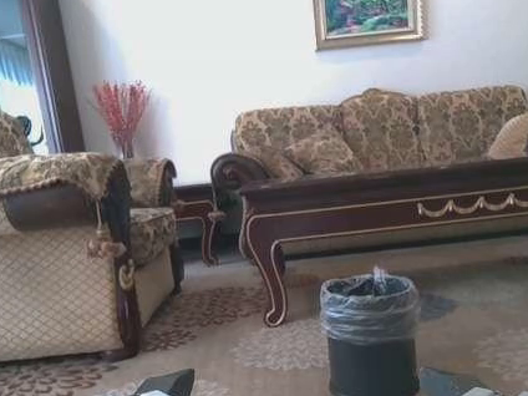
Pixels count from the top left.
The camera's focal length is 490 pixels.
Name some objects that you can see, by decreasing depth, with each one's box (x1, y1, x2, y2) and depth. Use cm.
- red dried flower: [93, 81, 149, 157]; 350.7 cm
- patterned throw pillow: [284, 127, 362, 174]; 318.0 cm
- patterned throw pillow: [252, 147, 304, 181]; 295.6 cm
- wooden side table: [174, 184, 225, 266]; 292.9 cm

